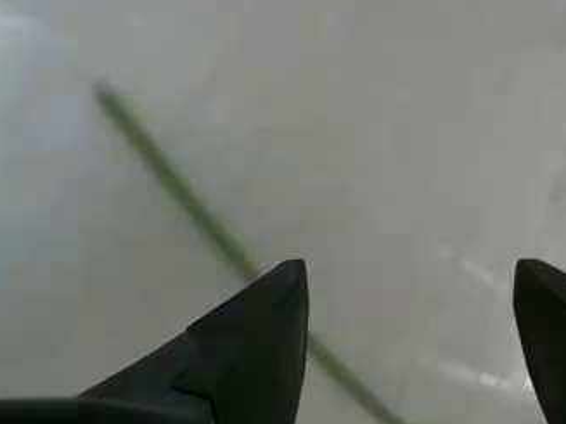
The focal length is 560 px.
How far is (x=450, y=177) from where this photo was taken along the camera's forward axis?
221 millimetres

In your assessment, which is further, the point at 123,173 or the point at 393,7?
the point at 393,7

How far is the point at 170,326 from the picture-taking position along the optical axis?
186 mm

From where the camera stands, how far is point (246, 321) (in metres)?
0.080

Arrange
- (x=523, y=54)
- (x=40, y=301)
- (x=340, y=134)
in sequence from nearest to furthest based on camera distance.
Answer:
(x=40, y=301) → (x=340, y=134) → (x=523, y=54)

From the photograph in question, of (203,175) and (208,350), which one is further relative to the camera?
(203,175)

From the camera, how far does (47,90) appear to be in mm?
170

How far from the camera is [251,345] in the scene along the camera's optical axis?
0.073 meters

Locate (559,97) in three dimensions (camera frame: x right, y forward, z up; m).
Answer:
(0.127, 0.240, 0.052)

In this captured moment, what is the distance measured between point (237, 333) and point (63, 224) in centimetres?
11.4

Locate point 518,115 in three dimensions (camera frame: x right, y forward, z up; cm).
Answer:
(10.3, 23.2, 4.2)

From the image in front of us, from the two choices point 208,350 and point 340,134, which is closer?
point 208,350

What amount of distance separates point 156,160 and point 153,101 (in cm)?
1.8

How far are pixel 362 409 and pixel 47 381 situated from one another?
108 millimetres

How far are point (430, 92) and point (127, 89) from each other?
11.2cm

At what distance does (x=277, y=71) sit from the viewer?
19.3 centimetres

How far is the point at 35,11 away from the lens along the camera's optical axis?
0.167m

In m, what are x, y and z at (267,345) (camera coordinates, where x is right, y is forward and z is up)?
(-0.002, 0.077, -0.018)

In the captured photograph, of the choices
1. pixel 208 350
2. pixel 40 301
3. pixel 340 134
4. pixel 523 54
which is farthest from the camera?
pixel 523 54

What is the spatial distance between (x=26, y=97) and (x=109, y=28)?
31 mm

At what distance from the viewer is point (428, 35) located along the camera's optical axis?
8.39 inches

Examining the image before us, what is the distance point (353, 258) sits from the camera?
0.682 ft

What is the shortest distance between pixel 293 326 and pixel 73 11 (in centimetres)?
12.8
